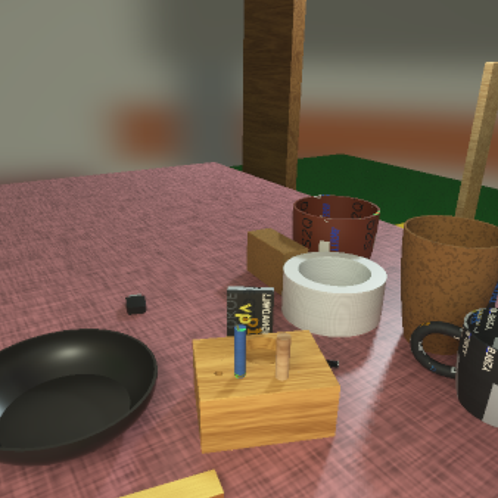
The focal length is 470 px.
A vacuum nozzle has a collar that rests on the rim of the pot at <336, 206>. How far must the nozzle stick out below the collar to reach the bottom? 8 centimetres
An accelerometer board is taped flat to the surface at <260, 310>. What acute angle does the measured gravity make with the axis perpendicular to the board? 90 degrees
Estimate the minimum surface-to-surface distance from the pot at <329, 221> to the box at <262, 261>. 2 centimetres
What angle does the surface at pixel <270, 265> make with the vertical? 0 degrees
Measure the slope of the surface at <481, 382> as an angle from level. 86 degrees
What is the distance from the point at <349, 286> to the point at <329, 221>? 11 centimetres
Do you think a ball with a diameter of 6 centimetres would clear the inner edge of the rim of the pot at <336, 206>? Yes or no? yes
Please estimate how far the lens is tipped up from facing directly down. 69 degrees
